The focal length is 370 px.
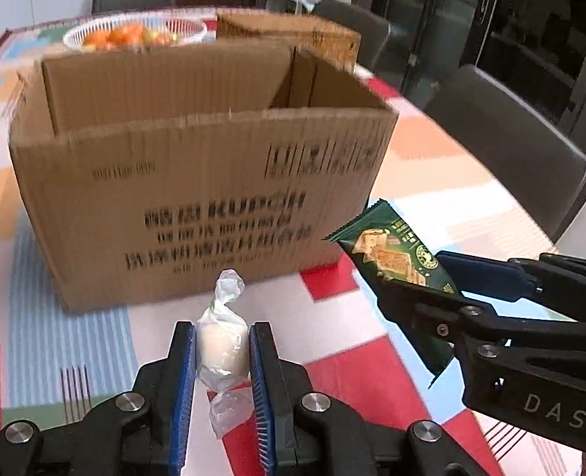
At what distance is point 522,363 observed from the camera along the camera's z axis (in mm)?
89

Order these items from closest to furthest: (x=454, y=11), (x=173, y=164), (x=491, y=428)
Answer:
(x=173, y=164)
(x=491, y=428)
(x=454, y=11)

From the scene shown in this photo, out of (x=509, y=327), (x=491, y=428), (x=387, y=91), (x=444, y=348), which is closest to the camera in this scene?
(x=509, y=327)

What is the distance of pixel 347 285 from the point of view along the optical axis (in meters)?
0.319

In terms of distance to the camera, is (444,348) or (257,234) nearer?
(444,348)

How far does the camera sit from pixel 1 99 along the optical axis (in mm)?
441

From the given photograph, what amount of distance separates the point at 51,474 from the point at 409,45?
2.055 m

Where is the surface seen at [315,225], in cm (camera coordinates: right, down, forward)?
(1.7, -0.9, 27.1)

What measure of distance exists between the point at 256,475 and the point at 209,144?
0.199 m

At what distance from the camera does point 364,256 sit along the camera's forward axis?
174 mm

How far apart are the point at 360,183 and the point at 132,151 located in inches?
6.16

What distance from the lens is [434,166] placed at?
20.01 inches

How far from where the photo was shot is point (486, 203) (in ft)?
1.559

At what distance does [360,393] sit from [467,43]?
5.295ft

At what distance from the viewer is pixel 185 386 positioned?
3.33 inches

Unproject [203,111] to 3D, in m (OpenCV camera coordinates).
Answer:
(-0.080, -0.118, 0.317)

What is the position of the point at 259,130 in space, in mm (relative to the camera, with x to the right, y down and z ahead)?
(-16, -57, 188)

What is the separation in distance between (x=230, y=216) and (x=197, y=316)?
0.089 m

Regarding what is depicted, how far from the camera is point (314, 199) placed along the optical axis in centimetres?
24.8

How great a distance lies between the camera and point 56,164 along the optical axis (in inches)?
5.82

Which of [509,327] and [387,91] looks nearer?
[509,327]

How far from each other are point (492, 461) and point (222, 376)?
0.840ft

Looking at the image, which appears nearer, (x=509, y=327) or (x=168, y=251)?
(x=509, y=327)
